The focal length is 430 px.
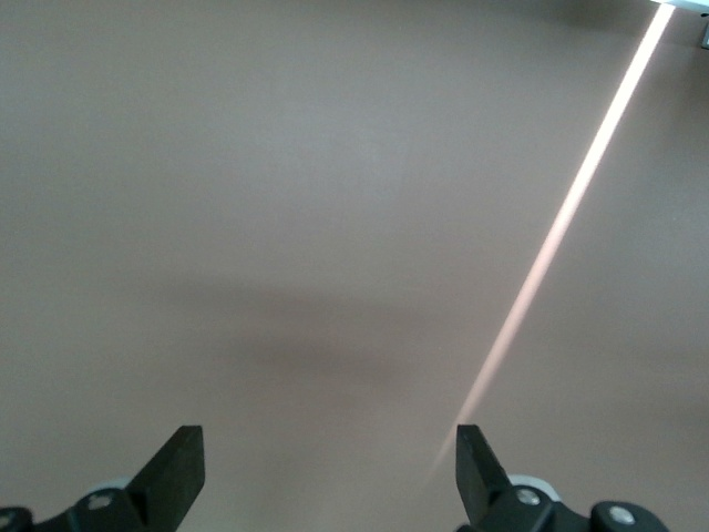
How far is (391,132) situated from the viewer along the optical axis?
0.583m

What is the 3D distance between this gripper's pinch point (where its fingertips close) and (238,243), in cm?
46.6

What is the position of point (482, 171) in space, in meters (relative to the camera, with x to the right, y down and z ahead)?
(0.174, -0.139, 0.600)

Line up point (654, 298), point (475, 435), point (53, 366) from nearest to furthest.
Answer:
point (475, 435), point (53, 366), point (654, 298)

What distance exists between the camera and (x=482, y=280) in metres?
0.625

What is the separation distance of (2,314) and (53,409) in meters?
0.151

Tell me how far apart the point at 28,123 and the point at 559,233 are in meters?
0.736

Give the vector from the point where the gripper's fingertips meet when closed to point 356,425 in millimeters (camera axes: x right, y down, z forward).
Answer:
(8, 171, 483)

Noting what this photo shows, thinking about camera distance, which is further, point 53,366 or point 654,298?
point 654,298

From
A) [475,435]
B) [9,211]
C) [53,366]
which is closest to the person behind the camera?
[475,435]

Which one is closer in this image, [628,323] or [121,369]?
[121,369]

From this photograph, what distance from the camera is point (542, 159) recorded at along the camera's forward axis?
0.603m

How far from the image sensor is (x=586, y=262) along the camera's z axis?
0.632 meters

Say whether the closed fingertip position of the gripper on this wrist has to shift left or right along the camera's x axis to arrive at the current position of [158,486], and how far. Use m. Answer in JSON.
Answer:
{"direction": "left", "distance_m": 0.045}

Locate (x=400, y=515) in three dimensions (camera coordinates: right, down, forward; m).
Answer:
(0.068, 0.389, 0.677)

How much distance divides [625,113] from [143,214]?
2.245ft

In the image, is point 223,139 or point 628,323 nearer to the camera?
point 223,139

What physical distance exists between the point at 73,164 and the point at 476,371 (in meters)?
0.633

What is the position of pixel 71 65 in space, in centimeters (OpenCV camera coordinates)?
(-36.5, -26.1, 54.2)

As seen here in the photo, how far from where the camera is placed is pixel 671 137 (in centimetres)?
61.2

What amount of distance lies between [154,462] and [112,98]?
0.575 metres

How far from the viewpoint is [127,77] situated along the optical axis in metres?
0.549

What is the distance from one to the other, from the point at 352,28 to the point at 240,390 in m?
0.524

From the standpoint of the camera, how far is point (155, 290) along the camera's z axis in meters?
0.595

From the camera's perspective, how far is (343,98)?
57.2 cm

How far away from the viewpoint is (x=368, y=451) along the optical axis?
656mm

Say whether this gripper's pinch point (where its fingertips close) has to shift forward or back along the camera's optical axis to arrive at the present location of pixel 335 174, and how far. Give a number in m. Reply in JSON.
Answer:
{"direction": "forward", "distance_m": 0.423}
